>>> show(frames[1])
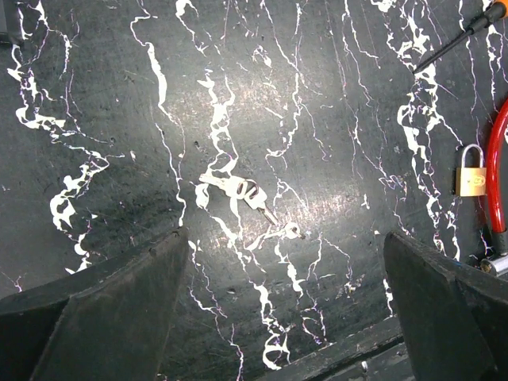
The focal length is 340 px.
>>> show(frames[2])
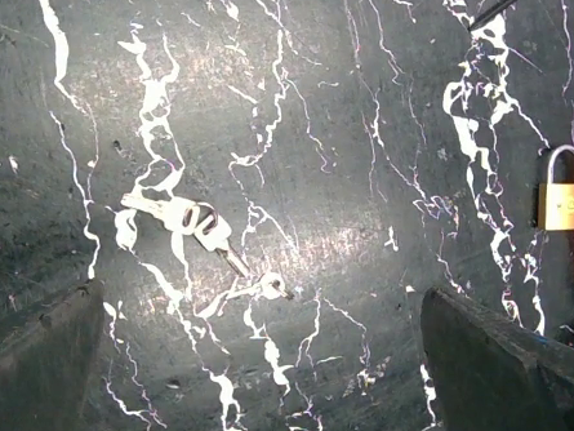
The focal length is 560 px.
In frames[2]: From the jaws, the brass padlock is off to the right as seen in the photo.
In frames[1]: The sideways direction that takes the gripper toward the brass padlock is right.
